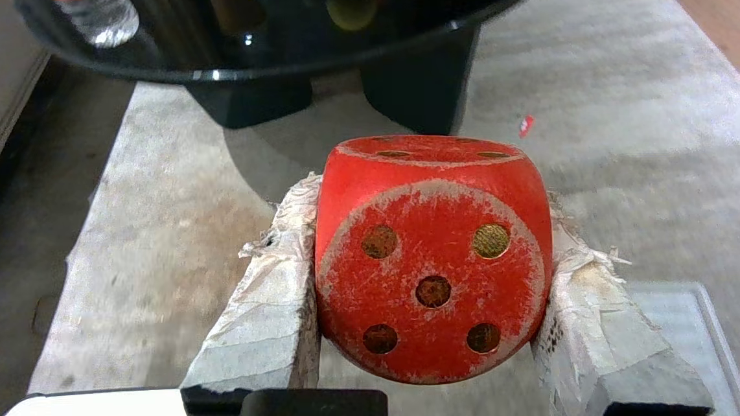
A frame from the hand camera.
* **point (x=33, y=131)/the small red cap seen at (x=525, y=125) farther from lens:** point (x=33, y=131)
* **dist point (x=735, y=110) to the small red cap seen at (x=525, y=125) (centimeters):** 45.1
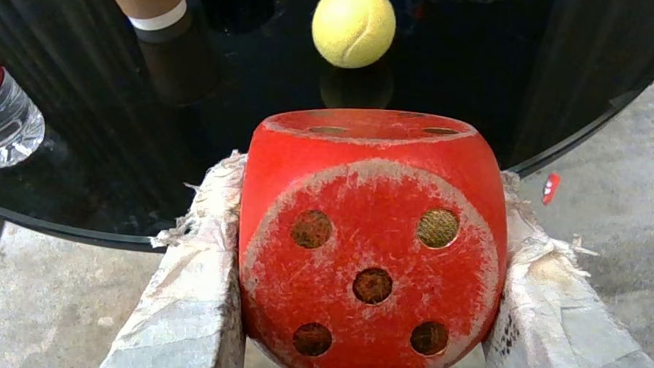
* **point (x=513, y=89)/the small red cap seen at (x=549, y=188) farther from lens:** small red cap seen at (x=549, y=188)
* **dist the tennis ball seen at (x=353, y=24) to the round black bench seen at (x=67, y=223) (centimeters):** 25.4
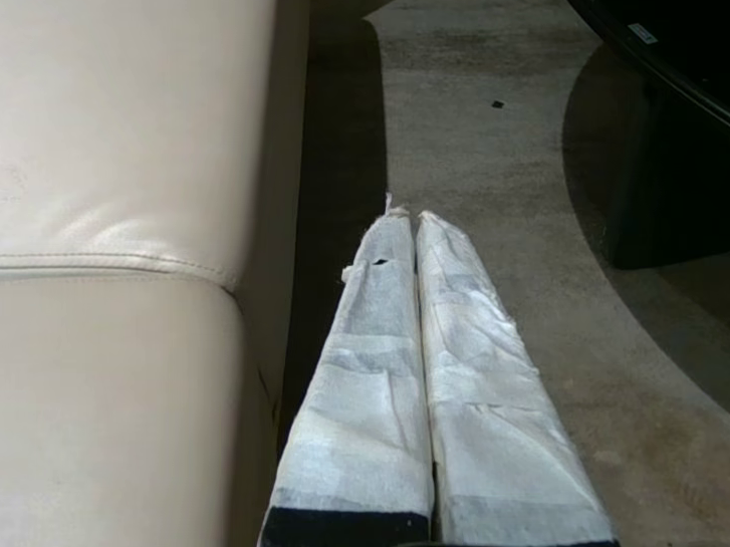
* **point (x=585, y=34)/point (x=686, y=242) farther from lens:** point (x=585, y=34)
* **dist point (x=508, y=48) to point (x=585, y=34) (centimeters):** 14.7
